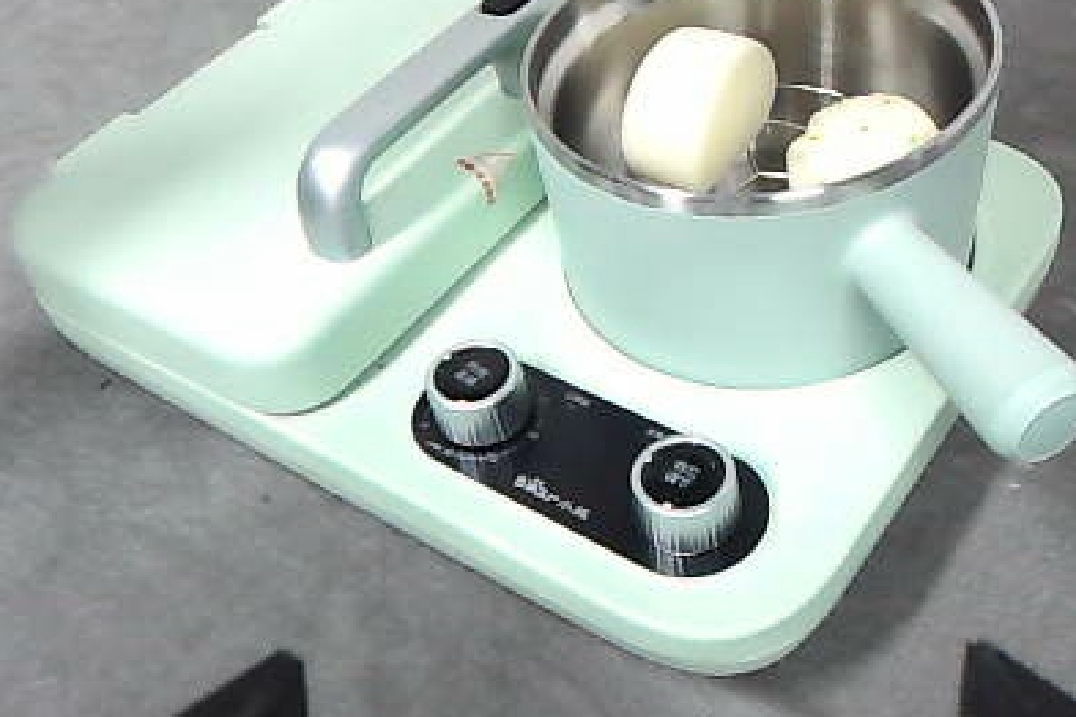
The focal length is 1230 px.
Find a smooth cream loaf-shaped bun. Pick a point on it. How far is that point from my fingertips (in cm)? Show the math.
Where the fingertips would meet: pixel (636, 689), depth ≈ 12.3 cm
Smooth cream loaf-shaped bun: pixel (699, 97), depth ≈ 42.5 cm
Ahead = object depth - fingertip depth = 42.5 - 12.3 = 30.2 cm
Right of the fingertips ≈ 2.4 cm
Down from the fingertips ≈ -13.2 cm
Straight-line distance = √(ahead² + right² + down²) = √(30.2² + 2.4² + (-13.2)²) = 33.0 cm
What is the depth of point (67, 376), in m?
0.544
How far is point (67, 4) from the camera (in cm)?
76.1
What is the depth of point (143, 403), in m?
0.526
